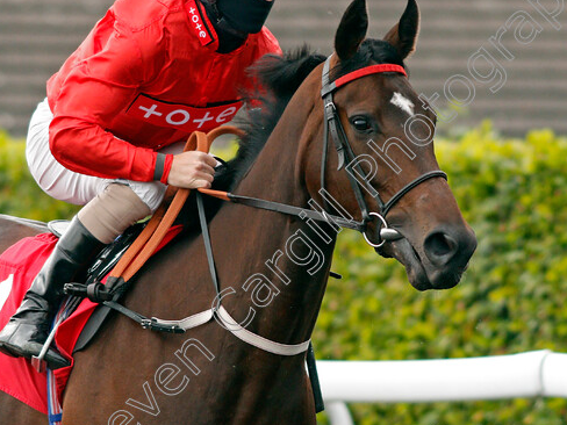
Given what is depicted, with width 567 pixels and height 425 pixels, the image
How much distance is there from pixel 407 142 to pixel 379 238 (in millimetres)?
262

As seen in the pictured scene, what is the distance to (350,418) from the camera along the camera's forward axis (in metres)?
8.26

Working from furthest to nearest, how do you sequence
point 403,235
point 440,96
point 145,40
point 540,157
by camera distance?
point 440,96, point 540,157, point 145,40, point 403,235

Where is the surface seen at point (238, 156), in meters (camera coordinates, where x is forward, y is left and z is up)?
(6.79, 0.14, 0.17)

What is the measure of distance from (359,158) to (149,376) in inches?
41.9

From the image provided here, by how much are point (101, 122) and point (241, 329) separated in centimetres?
89

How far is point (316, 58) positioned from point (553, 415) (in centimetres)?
372

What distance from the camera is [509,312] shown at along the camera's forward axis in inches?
408

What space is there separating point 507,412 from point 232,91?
3.33 meters

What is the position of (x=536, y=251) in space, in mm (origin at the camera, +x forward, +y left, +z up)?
(10190, -1165, -179)

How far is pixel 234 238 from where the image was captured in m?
6.57

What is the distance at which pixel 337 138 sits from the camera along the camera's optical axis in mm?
5961

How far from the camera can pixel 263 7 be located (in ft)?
22.5

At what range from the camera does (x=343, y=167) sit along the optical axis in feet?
19.5

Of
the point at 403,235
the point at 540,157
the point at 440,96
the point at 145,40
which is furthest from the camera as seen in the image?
the point at 440,96

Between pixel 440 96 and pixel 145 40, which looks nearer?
pixel 145 40

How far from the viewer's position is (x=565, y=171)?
1017 cm

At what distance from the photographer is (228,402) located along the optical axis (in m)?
6.34

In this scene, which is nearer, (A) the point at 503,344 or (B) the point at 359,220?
(B) the point at 359,220

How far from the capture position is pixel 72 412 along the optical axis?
6703mm

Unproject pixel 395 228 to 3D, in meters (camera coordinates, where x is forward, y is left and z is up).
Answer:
(5.66, -0.29, -0.04)

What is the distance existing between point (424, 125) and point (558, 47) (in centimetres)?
1467
